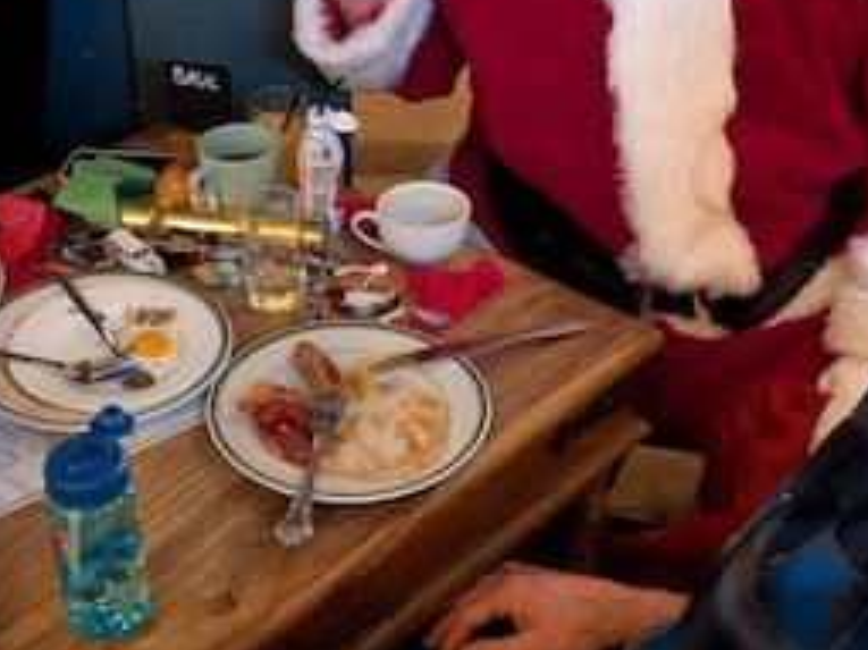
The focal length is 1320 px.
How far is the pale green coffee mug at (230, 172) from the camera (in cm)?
163.7
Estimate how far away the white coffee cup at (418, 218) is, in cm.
157.3
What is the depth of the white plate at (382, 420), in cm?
132.9
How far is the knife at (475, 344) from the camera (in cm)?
140.7
